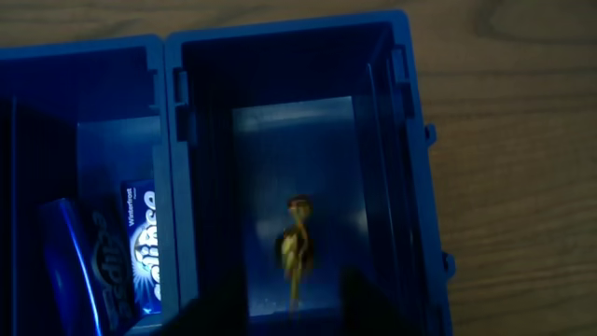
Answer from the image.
In order to align with the blue mint box seen at <137, 189>, should the arm translate left or right? Answer: left
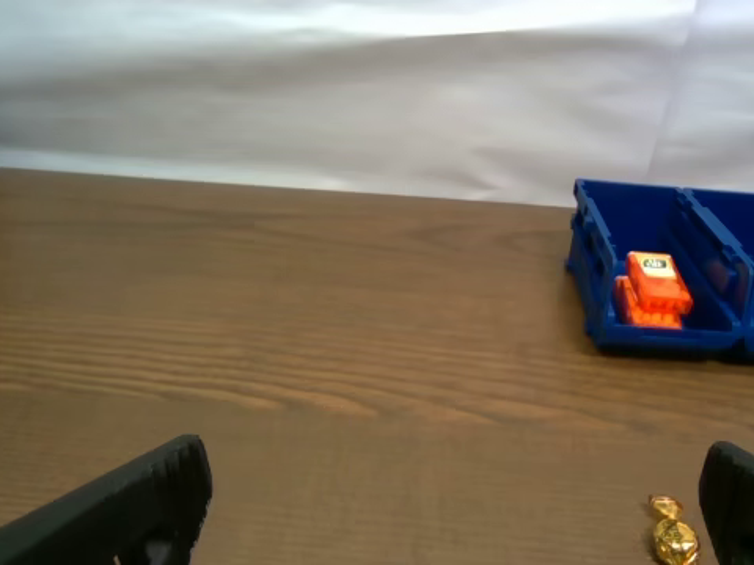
In order to align with the orange box seen at <652, 273>, should the arm translate left or right? Answer: right
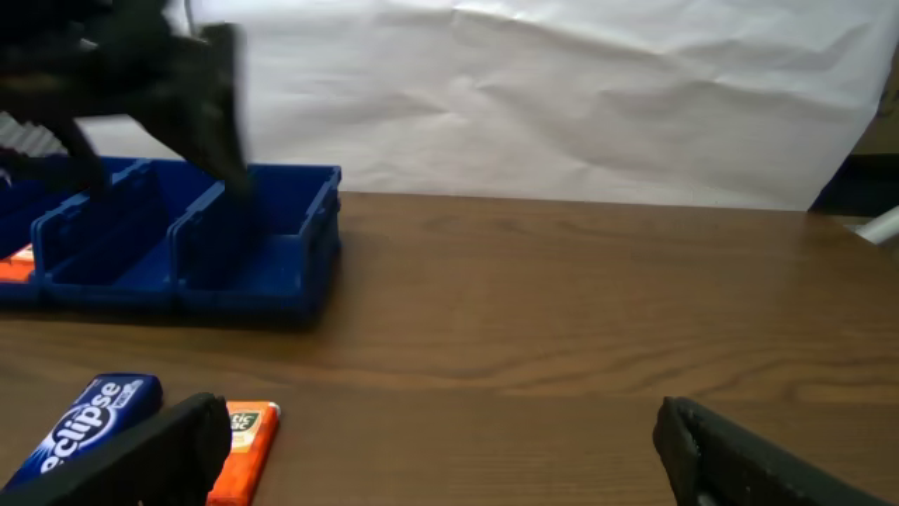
In order to align with the orange box seen at <254, 415>, should the arm translate left or right? Answer: left
